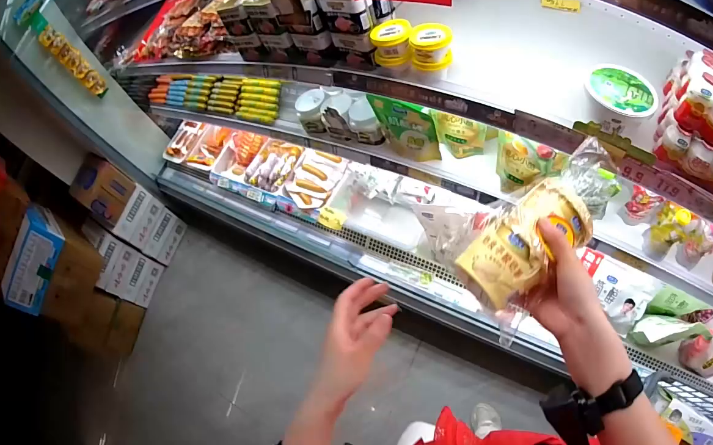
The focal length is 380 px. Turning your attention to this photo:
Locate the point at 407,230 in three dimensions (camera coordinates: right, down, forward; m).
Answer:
(0.167, 0.026, 1.220)

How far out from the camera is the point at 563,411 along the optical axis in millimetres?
251

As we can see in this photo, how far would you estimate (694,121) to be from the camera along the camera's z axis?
1.155ft

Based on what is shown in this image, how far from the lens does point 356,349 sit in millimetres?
354

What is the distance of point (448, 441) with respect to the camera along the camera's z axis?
0.442 m

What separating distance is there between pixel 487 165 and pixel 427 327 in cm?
72.7

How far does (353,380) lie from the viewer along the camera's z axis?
0.345 metres

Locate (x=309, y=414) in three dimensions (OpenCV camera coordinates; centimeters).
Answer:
(-5.4, 17.8, 32.8)

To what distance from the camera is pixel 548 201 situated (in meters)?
0.330

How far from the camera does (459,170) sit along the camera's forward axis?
2.933 ft

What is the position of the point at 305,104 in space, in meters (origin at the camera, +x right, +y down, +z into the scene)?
(-0.155, -0.327, 1.006)

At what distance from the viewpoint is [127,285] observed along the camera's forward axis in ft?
5.828

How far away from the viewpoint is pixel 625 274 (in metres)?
0.789

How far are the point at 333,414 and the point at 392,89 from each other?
1.848ft
